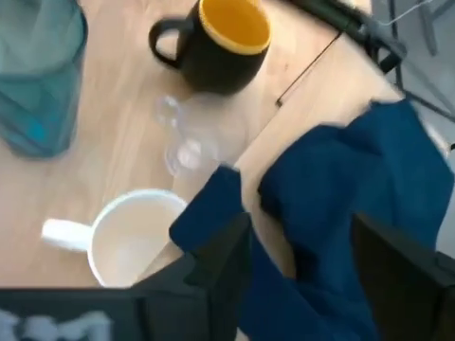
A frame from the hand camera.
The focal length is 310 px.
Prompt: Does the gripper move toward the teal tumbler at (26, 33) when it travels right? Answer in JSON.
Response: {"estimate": false}

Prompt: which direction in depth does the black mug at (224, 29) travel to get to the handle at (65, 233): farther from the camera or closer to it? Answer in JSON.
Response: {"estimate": "closer"}

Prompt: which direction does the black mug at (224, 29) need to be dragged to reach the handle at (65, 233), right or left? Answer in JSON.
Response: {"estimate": "left"}

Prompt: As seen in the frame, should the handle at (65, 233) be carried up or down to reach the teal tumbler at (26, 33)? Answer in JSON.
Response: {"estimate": "up"}

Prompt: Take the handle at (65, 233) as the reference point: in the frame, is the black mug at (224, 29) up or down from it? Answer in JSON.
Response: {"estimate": "up"}

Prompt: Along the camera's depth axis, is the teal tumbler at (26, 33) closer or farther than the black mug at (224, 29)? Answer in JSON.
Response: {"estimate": "closer"}

